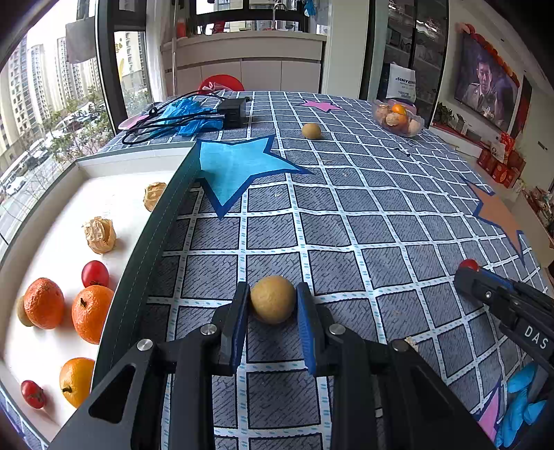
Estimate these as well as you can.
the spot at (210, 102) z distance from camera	43.5 centimetres.
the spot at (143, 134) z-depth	30.4 centimetres.
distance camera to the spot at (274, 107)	39.4 centimetres.
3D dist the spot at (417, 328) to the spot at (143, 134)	45.7 centimetres.
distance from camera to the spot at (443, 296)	12.1 centimetres.
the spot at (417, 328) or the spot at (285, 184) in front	The spot at (417, 328).
